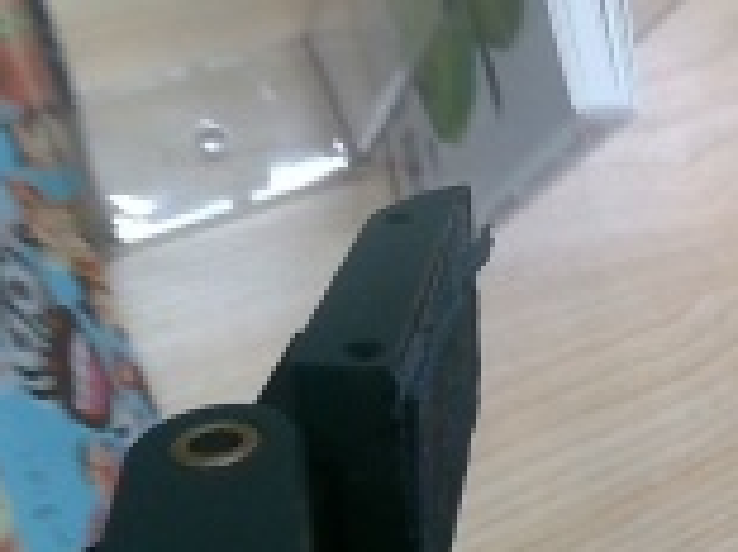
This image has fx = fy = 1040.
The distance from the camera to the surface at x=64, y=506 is 0.23 meters.
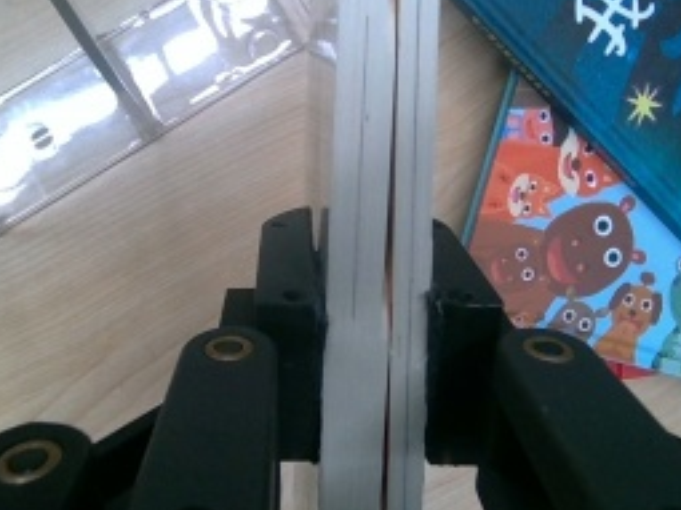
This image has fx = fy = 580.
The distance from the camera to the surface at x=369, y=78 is 0.08 meters.
